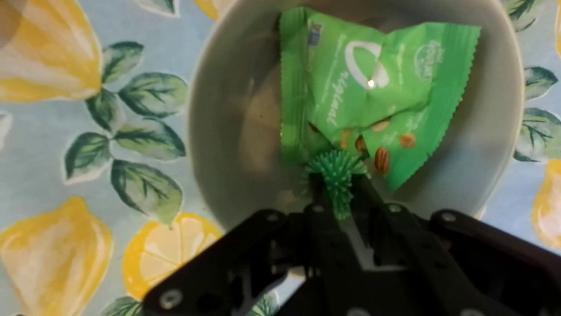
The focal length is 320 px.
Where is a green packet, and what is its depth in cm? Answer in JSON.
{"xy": [373, 84], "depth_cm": 15.2}
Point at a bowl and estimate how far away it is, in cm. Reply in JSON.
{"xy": [246, 183], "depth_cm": 17.4}
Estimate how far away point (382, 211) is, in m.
0.127
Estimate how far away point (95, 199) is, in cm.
18.3
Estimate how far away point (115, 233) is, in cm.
19.6
